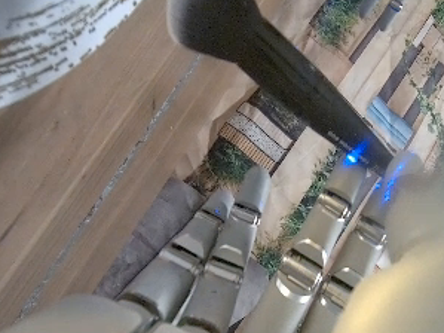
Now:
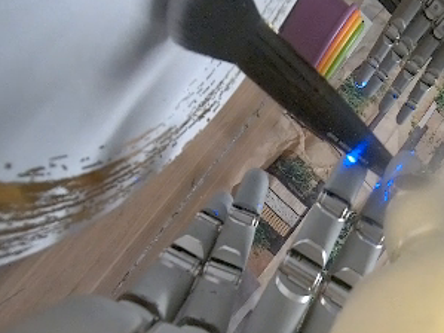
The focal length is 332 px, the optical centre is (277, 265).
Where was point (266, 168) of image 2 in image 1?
[248, 101]
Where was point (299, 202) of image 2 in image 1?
[283, 135]
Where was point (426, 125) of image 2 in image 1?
[422, 43]
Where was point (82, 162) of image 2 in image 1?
out of view
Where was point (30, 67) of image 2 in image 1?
out of view
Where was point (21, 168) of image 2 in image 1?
out of view
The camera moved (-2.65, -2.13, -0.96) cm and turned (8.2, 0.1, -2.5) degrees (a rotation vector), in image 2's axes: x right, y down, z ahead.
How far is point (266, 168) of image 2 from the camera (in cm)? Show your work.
Match in image 1: (248, 101)
Lens distortion: small, but non-square pixels can throw off triangulation
Depth by eye: about 70.8 cm
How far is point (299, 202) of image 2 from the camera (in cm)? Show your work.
Match in image 1: (283, 135)
Lens distortion: small, but non-square pixels can throw off triangulation
Depth by eye: about 71.4 cm
